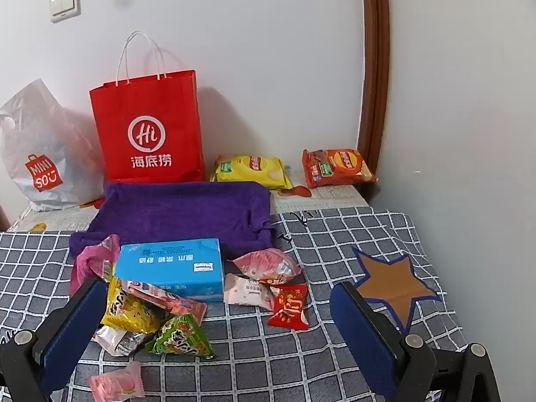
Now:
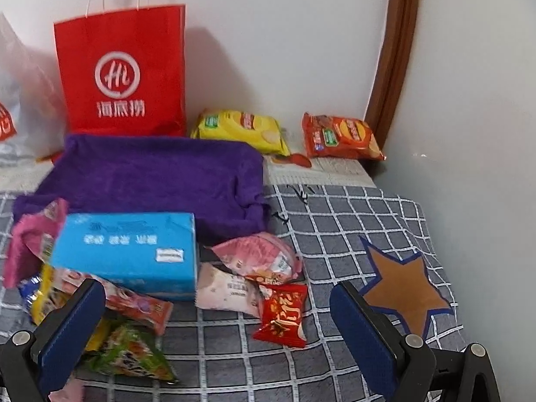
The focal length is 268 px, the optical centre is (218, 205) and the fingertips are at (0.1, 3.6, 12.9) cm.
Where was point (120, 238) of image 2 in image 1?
[165, 258]
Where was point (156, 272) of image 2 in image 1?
[193, 279]
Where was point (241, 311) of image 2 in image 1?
[257, 305]
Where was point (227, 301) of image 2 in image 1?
[246, 298]
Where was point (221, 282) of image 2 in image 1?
[241, 285]
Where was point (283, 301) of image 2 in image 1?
[288, 296]
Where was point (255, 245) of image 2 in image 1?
[263, 256]
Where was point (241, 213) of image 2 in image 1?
[253, 237]
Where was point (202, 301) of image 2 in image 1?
[228, 299]
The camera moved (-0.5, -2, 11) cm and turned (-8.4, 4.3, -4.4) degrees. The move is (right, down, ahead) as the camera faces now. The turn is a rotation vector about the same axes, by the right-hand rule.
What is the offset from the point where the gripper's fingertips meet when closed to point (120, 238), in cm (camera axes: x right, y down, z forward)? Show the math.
Match in image 1: (165, 258)
Lens distortion: small
Corrected for the turn = (165, 258) rotated by (8.4, -4.3, 4.4) degrees = (142, 214)
Parallax in y = 214 − 238 = -24 px
Pixels from centre = 214 − 205 = 9 px
Depth = (focal length × move down − pixels from centre × move ahead) ÷ parallax = (268 × (-2) − 9 × 11) ÷ (-24) = (-536 − 99) ÷ (-24) = -635 ÷ (-24) = 26.5 cm
Right of the camera ≈ -10.2 cm
Down from the camera ≈ 3.4 cm
From the fingertips = (right, down, depth) − fingertips = (-10.2, 3.4, 26.5) − (0.1, 3.6, 12.9) = (-10.3, -0.2, 13.6) cm
Between the fingers? no
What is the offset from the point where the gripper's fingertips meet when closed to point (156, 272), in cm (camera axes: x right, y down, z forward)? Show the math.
Match in image 1: (193, 279)
Lens distortion: small
Corrected for the turn = (193, 279) rotated by (8.4, -4.3, 4.4) degrees = (169, 236)
Parallax in y = 236 − 272 = -36 px
Pixels from centre = 236 − 205 = 31 px
Depth = (focal length × move down − pixels from centre × move ahead) ÷ parallax = (268 × (-2) − 31 × 11) ÷ (-36) = (-536 − 341) ÷ (-36) = -877 ÷ (-36) = 24.4 cm
Right of the camera ≈ -5.9 cm
Down from the camera ≈ 6.3 cm
From the fingertips = (right, down, depth) − fingertips = (-5.9, 6.3, 24.4) − (0.1, 3.6, 12.9) = (-6.0, 2.7, 11.5) cm
Between the fingers? no
